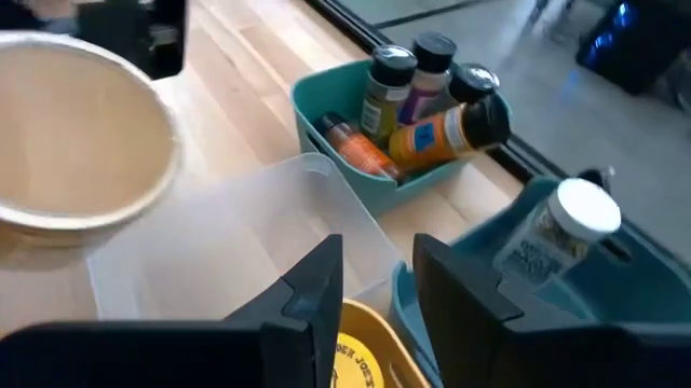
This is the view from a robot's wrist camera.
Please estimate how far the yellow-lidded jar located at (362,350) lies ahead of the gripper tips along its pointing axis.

roughly 0.037 m

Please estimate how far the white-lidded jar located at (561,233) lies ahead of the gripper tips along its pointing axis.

roughly 0.133 m

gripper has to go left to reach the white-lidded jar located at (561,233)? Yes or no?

no

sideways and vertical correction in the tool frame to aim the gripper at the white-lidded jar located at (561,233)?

right 0.148 m, then down 0.062 m

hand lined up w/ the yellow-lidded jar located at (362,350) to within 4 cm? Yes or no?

no

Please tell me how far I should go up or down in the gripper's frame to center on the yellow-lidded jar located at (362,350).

down 0.076 m

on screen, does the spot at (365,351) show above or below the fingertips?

below

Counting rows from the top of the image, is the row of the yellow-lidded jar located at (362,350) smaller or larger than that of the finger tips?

larger

